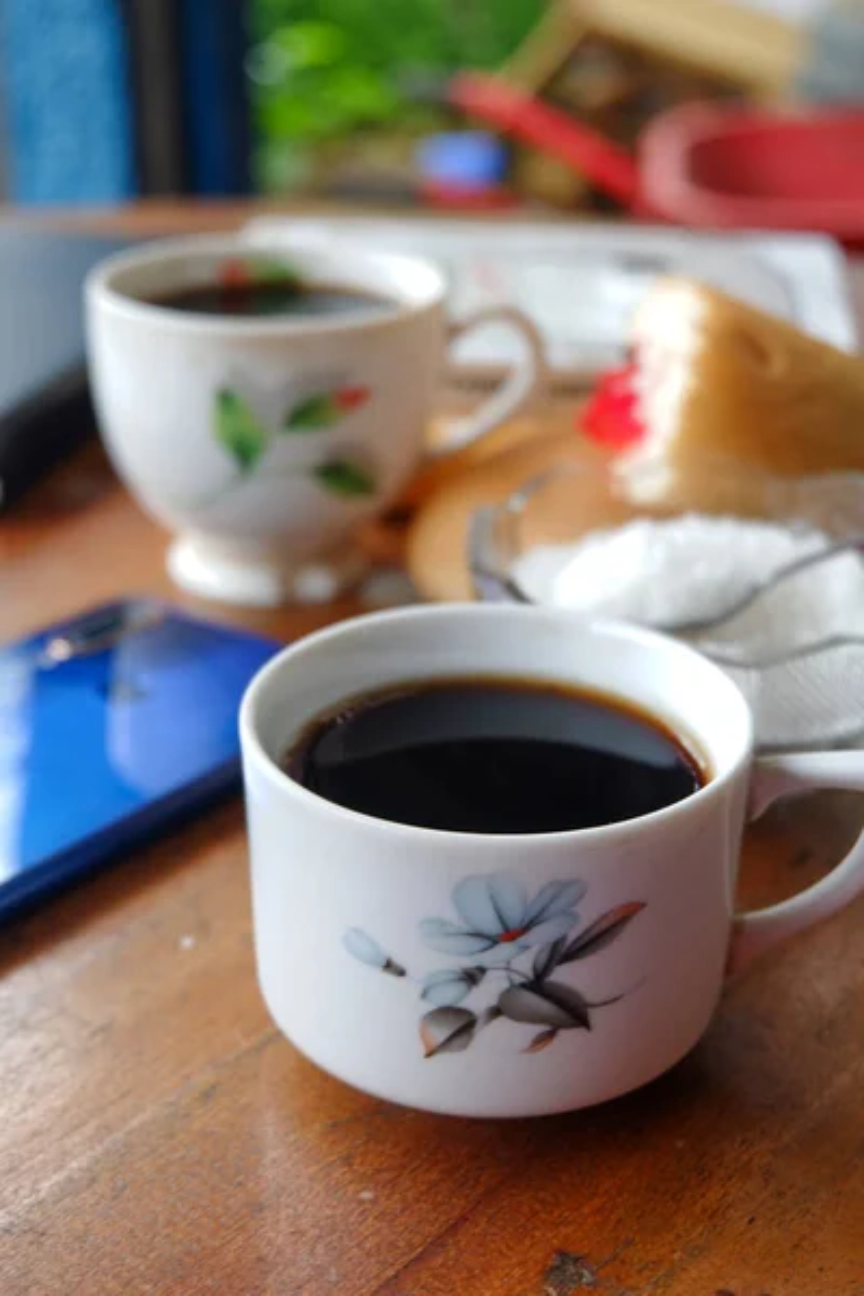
Q1. Find the true width of the white teacup seen at x=273, y=405.
A1. Looks like 4.0 in.

Q2. The black coffee seen at x=495, y=757 — real length?
A2. 2.8 in or so.

Q3. closer to camera: the cup rim seen at x=465, y=837 or the teacup base seen at x=260, y=575?
A3. Pretty sure it's the cup rim.

Q4. Report the longest visible dimension of the teacup base seen at x=260, y=575.
A4. Roughly 1.8 in.

